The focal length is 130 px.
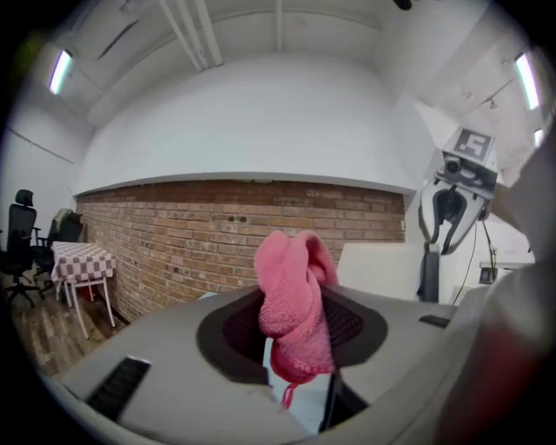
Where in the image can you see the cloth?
(294, 295)

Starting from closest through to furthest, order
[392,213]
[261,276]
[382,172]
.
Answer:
[261,276] → [382,172] → [392,213]

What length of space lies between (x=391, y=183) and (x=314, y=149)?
47.5 centimetres

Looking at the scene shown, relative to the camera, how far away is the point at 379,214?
28.16 inches

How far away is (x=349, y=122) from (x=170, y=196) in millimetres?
1270

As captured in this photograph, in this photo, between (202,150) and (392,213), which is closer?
(202,150)

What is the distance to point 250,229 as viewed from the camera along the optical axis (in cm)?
70.9

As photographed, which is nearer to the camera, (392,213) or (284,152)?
(284,152)

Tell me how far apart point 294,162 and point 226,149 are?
378 mm

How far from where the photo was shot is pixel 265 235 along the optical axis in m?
0.703

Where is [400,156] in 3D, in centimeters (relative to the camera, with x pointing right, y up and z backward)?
(74.1, 40.8, -62.8)

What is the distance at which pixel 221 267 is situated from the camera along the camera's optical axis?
679 millimetres

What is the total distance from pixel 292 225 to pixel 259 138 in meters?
0.508

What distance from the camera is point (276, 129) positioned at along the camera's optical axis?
63.9 centimetres

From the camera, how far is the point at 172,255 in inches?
26.87

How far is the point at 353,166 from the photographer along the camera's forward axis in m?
0.613

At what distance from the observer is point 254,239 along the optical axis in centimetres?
70.1

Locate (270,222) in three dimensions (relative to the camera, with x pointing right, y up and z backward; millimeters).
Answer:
(-77, -20, -713)
